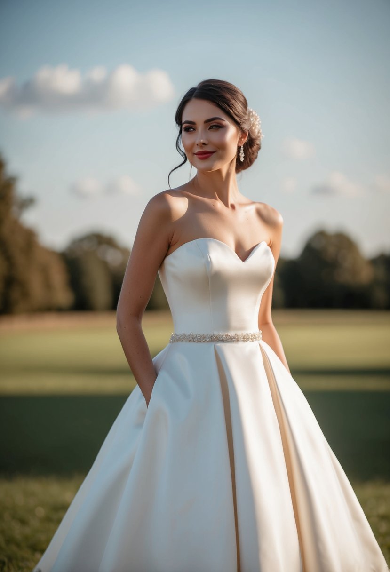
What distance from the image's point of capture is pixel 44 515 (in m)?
5.21

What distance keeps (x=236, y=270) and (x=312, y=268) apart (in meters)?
44.3

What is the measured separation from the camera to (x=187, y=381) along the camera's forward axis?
2.86m

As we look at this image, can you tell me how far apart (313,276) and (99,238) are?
57.0 ft

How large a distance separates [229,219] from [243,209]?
171 mm

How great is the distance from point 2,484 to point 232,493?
457cm

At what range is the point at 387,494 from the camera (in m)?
6.02

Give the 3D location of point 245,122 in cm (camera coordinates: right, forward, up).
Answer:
(26, 321, 84)

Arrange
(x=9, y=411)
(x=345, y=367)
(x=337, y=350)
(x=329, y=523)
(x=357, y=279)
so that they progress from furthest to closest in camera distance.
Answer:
(x=357, y=279) → (x=337, y=350) → (x=345, y=367) → (x=9, y=411) → (x=329, y=523)

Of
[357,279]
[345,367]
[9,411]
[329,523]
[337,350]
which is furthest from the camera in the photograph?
[357,279]

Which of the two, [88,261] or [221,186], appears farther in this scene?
[88,261]

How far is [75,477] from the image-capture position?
22.7 ft

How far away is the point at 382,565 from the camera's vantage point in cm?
305

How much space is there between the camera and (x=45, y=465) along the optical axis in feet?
25.2

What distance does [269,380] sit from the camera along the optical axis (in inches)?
120

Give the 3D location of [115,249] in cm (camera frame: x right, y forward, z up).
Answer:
(-644, 5094, 297)

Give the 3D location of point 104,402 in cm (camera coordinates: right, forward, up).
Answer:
(-203, 1396, -261)

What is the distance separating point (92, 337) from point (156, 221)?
36256 mm

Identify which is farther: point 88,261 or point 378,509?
point 88,261

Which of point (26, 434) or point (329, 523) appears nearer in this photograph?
point (329, 523)

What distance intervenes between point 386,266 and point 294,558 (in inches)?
1579

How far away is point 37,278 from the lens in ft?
135

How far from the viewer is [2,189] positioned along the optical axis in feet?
135
